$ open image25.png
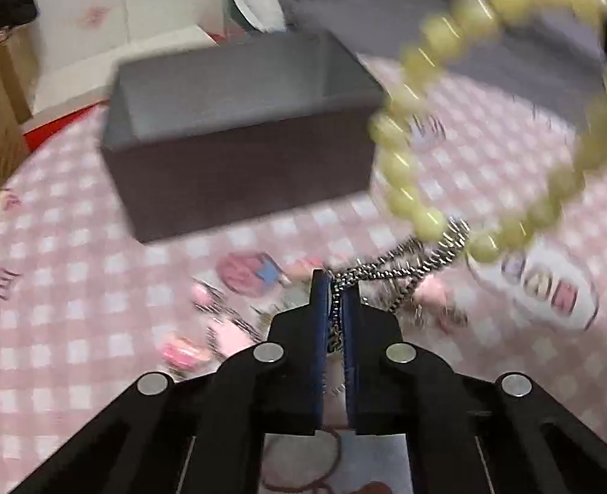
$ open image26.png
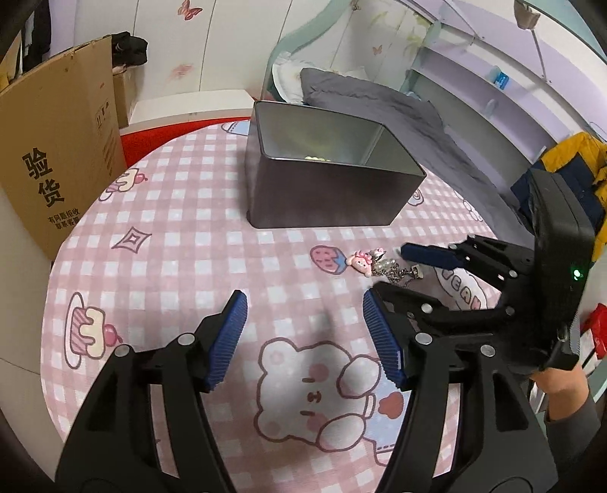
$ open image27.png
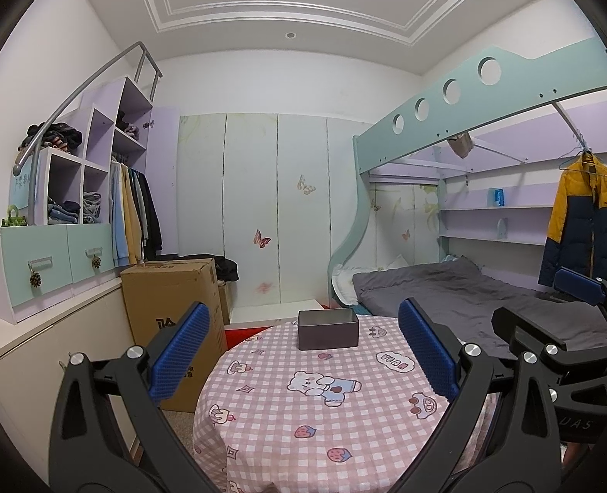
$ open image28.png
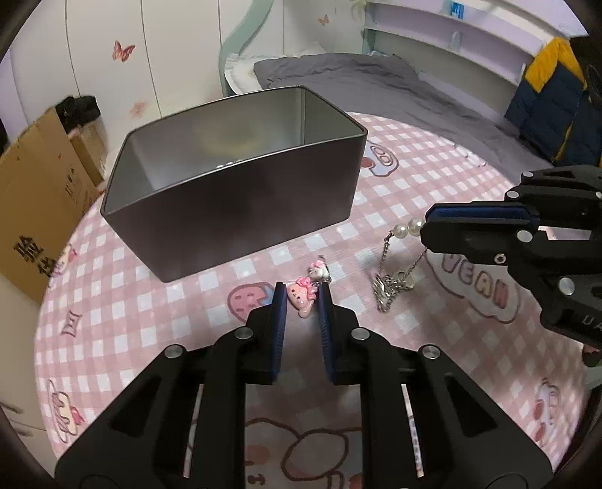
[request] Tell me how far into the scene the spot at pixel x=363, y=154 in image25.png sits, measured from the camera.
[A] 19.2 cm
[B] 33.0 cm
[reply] A
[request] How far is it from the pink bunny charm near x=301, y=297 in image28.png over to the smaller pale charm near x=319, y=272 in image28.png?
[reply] 2.0 cm
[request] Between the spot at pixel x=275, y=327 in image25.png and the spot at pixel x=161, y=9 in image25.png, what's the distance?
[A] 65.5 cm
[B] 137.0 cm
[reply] B
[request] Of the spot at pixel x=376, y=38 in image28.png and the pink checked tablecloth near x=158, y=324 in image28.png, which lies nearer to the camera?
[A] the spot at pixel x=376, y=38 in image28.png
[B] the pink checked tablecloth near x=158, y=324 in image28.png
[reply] B
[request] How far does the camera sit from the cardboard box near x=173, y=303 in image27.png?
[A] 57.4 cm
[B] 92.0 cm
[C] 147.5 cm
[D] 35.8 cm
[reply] B
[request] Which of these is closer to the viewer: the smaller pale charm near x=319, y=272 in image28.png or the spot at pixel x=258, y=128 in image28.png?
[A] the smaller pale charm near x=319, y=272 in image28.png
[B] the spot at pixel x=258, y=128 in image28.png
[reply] A
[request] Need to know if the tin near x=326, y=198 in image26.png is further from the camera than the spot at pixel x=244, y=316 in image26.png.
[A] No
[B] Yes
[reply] B
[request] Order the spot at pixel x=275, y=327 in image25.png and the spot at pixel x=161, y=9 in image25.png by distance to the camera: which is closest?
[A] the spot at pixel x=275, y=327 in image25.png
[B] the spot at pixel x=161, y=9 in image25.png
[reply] A
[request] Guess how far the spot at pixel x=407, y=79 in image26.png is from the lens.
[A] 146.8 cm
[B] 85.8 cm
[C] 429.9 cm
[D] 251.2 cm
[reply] A
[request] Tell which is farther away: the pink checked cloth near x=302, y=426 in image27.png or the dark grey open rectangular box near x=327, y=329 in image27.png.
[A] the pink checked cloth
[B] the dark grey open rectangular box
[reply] B
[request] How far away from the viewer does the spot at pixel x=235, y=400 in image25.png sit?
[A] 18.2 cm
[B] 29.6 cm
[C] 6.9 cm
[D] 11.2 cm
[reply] C
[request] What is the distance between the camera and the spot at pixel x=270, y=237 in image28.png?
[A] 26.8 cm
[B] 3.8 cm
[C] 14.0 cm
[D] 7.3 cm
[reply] C
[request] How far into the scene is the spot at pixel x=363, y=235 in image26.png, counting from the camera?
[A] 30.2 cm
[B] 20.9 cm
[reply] B
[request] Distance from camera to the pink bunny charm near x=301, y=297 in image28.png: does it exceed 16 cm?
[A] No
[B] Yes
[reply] A
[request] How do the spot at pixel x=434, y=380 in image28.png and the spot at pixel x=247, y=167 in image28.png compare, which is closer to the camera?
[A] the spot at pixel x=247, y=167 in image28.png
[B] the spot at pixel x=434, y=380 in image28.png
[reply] B
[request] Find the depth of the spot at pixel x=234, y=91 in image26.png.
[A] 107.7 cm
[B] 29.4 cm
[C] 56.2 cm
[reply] A
